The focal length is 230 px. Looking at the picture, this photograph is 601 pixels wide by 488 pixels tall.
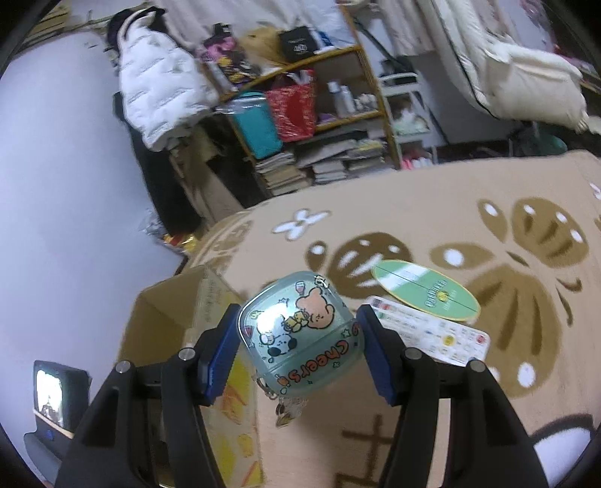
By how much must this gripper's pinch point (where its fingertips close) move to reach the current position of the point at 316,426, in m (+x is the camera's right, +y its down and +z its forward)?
(0.015, 0.141, 0.052)

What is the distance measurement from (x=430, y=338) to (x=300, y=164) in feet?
3.39

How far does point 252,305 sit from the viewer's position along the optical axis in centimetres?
10.3

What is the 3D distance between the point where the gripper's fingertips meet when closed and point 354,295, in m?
0.17

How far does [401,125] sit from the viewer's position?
87.2 cm

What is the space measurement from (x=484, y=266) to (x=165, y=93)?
1.02m

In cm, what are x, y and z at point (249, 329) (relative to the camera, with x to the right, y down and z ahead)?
(-2.3, 3.6, 9.8)

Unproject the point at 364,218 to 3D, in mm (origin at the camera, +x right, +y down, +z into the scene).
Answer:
(106, -51, 374)

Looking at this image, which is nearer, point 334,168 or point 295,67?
point 295,67

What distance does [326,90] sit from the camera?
0.95 meters

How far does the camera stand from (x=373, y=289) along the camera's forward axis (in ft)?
0.90

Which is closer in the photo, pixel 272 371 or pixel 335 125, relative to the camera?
pixel 272 371

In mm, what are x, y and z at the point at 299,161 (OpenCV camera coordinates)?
(-6, -432, 1085)

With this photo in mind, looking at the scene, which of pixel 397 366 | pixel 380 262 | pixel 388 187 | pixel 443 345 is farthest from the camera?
pixel 388 187

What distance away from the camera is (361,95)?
2.953 ft

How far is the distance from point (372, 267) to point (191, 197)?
101.5 centimetres

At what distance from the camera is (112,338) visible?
778 mm

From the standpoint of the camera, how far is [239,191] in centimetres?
115.5

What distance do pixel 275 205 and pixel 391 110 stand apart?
0.82 meters

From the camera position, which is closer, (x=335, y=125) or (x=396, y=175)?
(x=396, y=175)

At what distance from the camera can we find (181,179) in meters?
0.96

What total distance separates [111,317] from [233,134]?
113.5cm

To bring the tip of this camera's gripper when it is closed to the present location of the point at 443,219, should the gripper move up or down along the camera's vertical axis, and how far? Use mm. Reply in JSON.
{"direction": "up", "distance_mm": 81}

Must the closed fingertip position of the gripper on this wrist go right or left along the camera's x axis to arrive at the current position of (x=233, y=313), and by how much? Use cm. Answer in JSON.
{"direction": "left", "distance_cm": 3.3}

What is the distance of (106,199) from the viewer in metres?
0.83

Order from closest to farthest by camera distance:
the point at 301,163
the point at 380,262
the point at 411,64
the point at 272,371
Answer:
the point at 272,371 < the point at 380,262 < the point at 411,64 < the point at 301,163

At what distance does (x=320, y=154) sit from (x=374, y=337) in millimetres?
1090
